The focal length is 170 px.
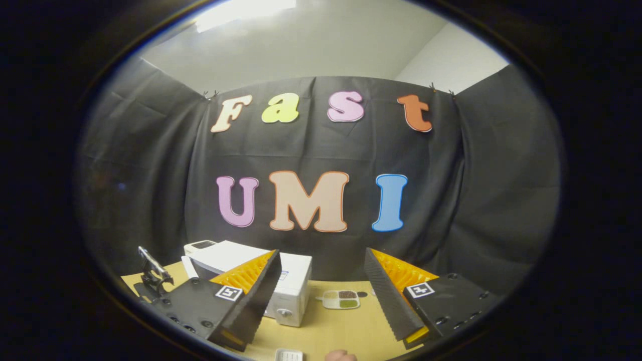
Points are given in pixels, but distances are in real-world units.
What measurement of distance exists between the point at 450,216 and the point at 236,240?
1.171 meters

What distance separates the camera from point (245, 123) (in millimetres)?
812

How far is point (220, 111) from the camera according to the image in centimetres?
85.2

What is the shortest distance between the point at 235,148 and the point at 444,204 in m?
1.188

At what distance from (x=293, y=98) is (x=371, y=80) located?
20.01 inches

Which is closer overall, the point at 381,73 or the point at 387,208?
the point at 387,208

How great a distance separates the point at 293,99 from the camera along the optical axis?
2.658ft

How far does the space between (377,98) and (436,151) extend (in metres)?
0.462

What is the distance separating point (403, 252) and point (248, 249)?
2.364ft

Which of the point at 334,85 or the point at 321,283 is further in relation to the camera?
the point at 334,85

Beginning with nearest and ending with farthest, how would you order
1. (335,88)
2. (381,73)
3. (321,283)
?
1. (321,283)
2. (335,88)
3. (381,73)

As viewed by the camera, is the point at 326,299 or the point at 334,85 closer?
the point at 326,299

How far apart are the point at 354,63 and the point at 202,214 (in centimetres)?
229.1

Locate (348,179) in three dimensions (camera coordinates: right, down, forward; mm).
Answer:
(119, -19, 722)

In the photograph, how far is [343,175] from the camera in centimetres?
72.4

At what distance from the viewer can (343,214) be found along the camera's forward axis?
709 mm

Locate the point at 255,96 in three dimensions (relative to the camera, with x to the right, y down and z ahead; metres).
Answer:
(-0.438, -0.645, 0.838)

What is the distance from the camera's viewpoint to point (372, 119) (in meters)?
0.741

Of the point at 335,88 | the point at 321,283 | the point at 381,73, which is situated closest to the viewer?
the point at 321,283

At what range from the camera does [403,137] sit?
0.706 m

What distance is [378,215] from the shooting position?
0.694 meters

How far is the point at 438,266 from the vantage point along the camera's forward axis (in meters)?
0.607

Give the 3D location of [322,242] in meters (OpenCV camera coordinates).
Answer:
(0.001, 0.313, 0.706)
